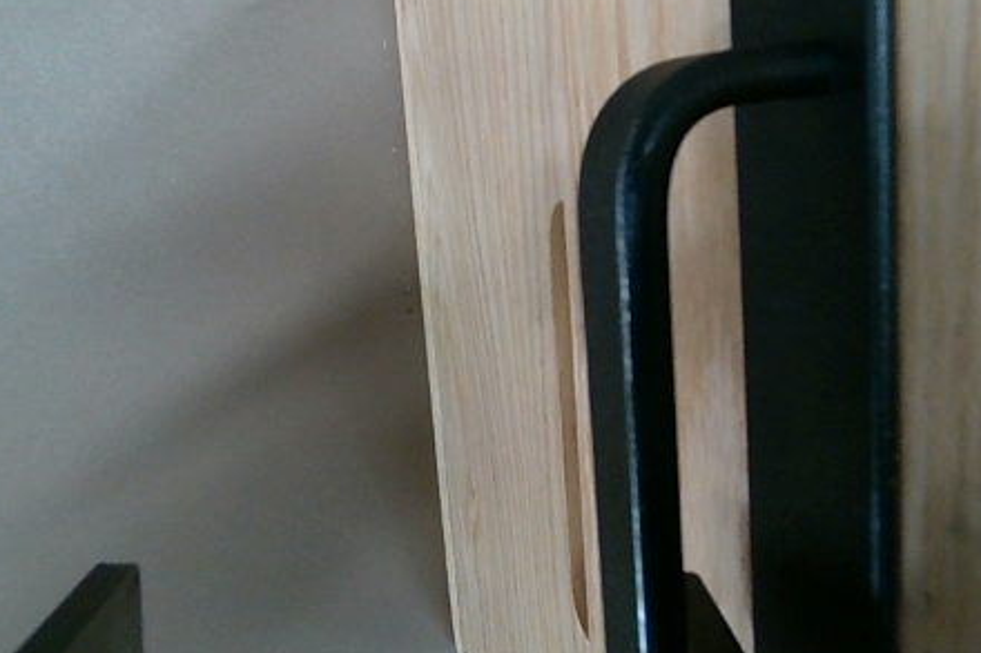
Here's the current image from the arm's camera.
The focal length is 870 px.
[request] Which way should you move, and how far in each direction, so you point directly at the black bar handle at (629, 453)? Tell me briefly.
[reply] Adjust 3.3 cm to the right and 3.8 cm up.
